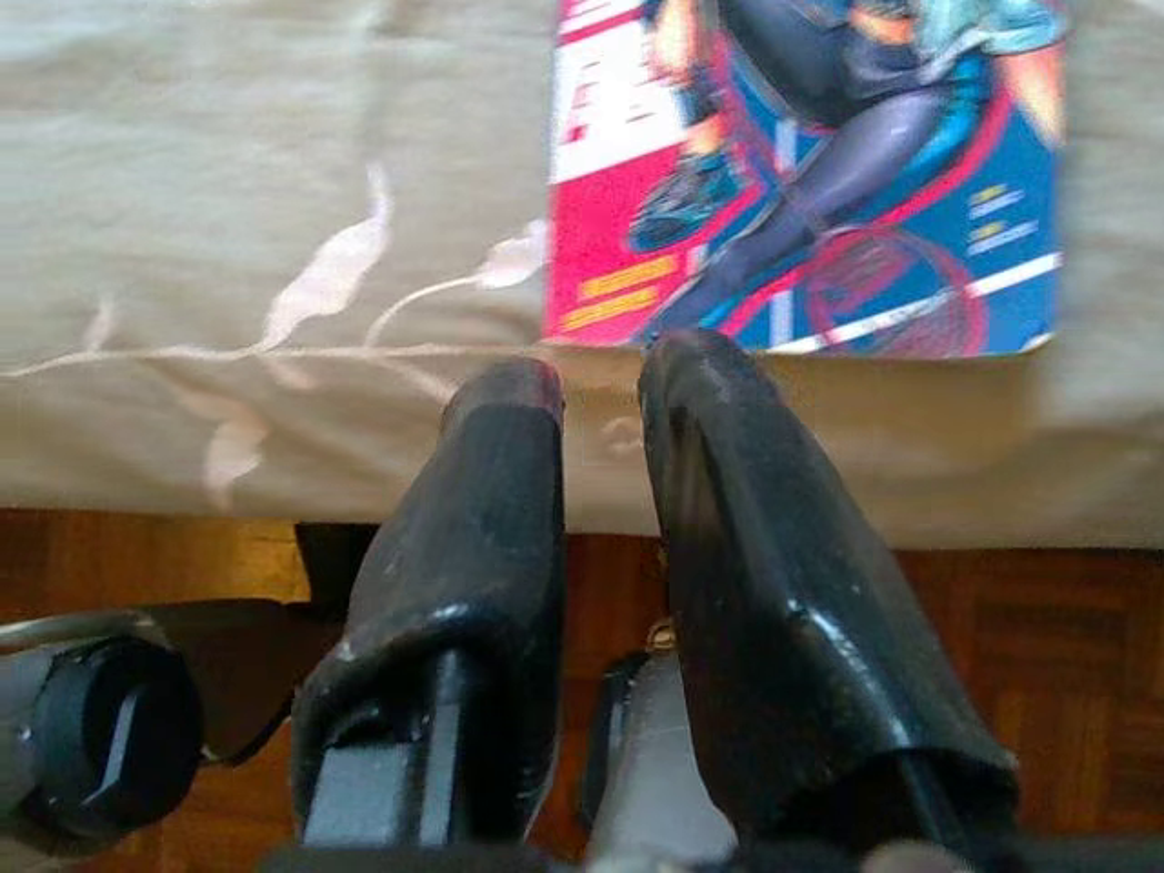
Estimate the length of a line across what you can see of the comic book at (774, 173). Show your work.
Physical size ≈ 14.8 cm
Opposite edges: (551, 168), (1053, 180)
Size in the image = √((1053 − 551)² + (180 − 168)²) = 502 px
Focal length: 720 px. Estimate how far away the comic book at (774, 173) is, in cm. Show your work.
Distance from the camera = focal length × physical size ÷ size in the image = 720 × 14.8 ÷ 502 = 21.2 cm
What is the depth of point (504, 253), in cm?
23.4
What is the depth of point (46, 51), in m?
0.247
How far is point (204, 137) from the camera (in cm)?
24.3
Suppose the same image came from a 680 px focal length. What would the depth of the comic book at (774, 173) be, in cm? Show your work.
Distance from the camera = focal length × physical size ÷ size in the image = 680 × 14.8 ÷ 502 = 20.0 cm
